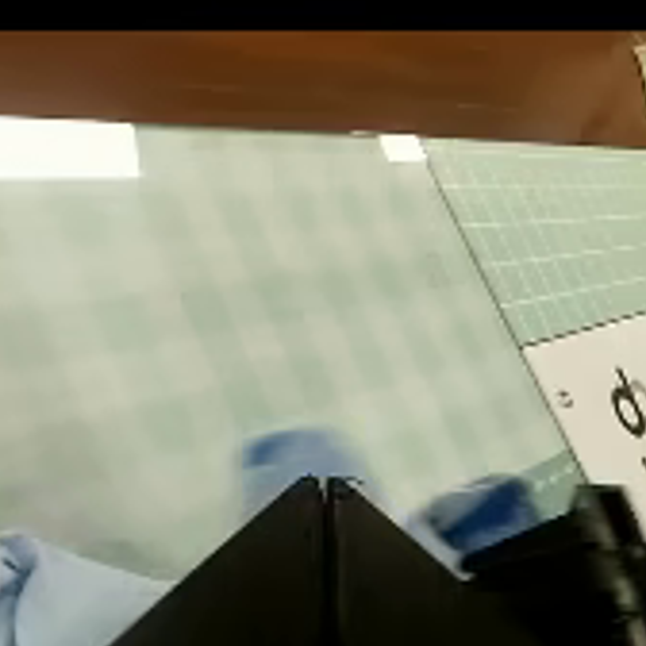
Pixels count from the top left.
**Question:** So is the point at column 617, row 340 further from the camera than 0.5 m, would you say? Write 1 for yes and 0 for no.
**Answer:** 1

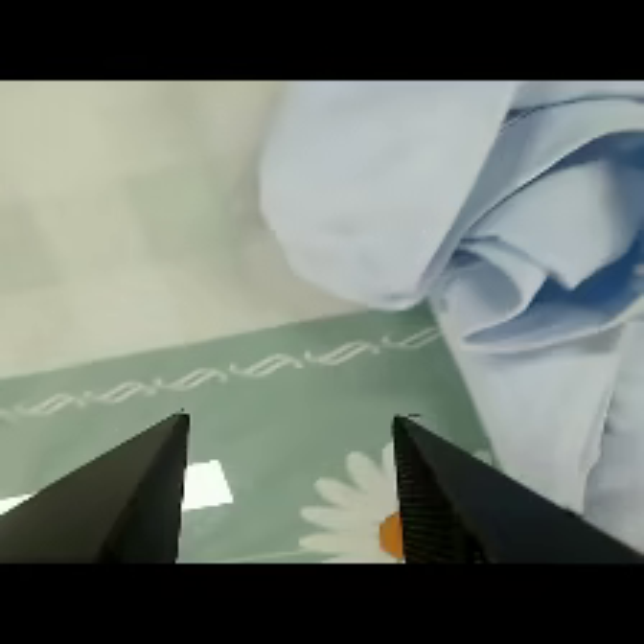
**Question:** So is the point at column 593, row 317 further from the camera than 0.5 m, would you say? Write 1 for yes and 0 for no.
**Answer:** 0

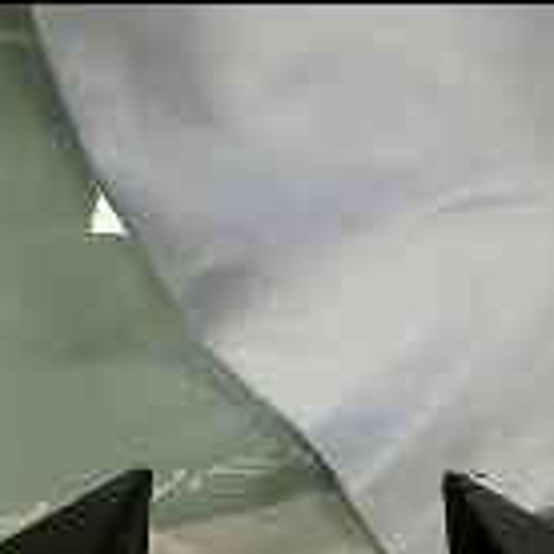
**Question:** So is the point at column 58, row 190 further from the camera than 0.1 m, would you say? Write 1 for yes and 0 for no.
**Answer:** 1

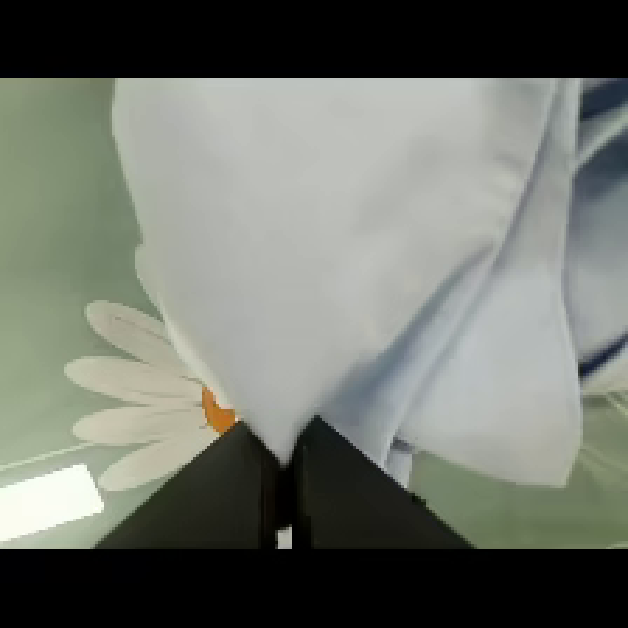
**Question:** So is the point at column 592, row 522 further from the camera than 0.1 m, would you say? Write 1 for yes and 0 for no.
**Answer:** 1

